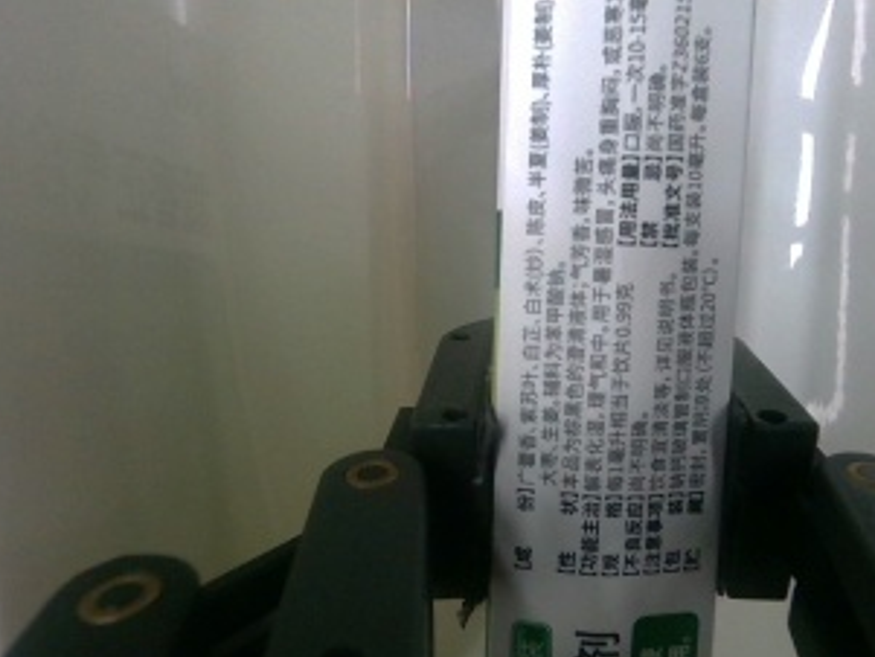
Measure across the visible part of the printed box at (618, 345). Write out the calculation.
Actual span ≈ 2.9 cm
Edge pixels: (495, 342), (731, 349)
Apparent span = √((731 − 495)² + (349 − 342)²) = 236 px
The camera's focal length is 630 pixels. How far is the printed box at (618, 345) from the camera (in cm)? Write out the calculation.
Depth = focal length × actual span / apparent span = 630 × 2.9 / 236 = 7.7 cm
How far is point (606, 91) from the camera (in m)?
0.071
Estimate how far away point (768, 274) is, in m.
0.169
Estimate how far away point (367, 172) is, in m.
0.167
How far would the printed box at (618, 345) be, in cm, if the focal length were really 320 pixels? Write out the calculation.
Depth = focal length × actual span / apparent span = 320 × 2.9 / 236 = 3.9 cm
